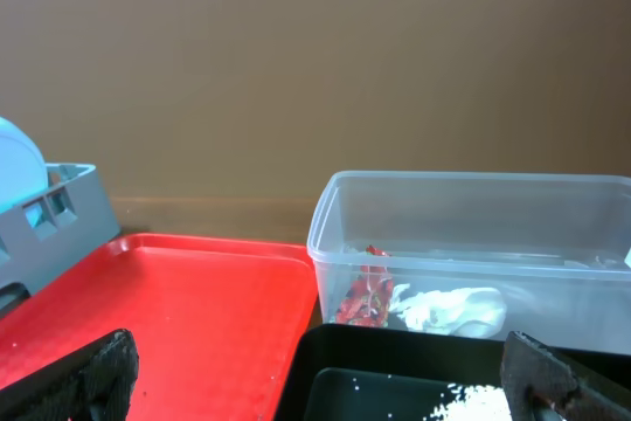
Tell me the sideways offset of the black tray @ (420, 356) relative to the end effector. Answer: right: 7.9 cm
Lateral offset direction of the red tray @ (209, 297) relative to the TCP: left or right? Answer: left
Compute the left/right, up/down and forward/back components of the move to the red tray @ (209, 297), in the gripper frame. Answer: left: 11.9 cm, down: 18.3 cm and forward: 25.8 cm
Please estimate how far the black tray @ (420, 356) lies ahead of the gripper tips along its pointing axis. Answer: 15.2 cm
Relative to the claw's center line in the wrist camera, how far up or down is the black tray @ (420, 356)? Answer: down: 15.7 cm
